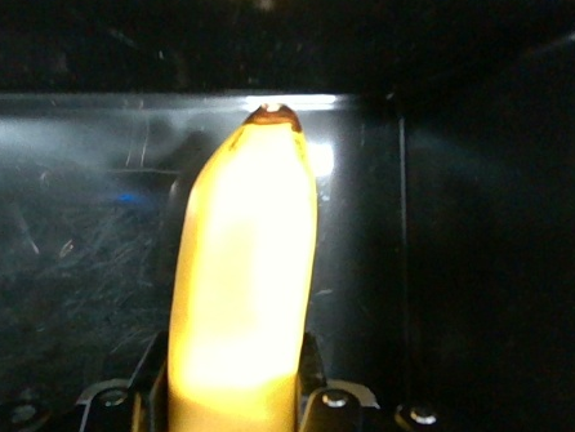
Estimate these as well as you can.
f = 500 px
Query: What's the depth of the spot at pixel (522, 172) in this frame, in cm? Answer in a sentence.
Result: The spot at pixel (522, 172) appears at a camera distance of 14.8 centimeters.
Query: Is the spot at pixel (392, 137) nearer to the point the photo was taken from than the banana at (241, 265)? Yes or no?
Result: no
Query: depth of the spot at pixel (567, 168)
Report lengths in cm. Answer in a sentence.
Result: The camera sees the spot at pixel (567, 168) at a depth of 13.3 centimeters.
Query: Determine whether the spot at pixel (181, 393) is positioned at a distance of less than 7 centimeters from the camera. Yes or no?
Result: no
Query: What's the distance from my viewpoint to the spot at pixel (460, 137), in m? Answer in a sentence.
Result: Relative to the camera, the spot at pixel (460, 137) sits at a depth of 0.174 meters.
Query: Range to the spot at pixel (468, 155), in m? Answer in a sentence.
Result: From the viewpoint of this photo, the spot at pixel (468, 155) is 0.171 meters away.
